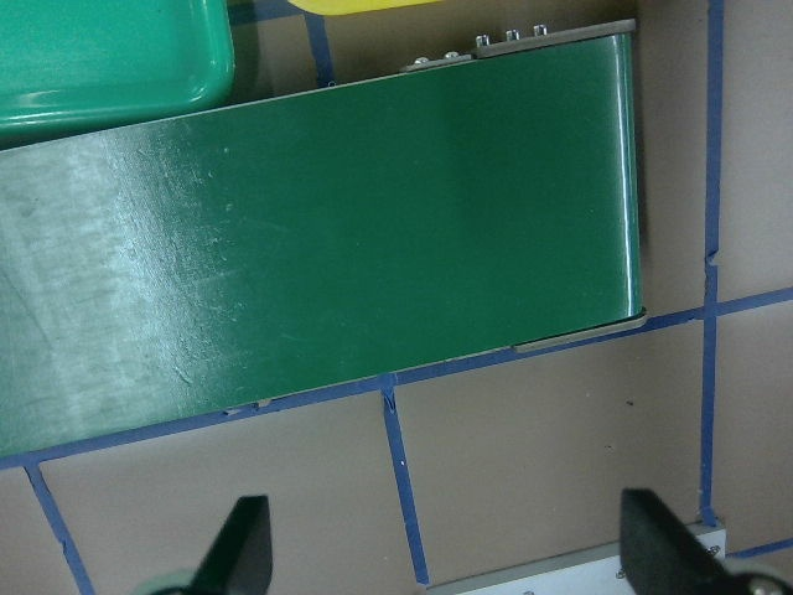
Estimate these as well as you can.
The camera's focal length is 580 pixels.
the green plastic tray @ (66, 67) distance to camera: 309 millimeters
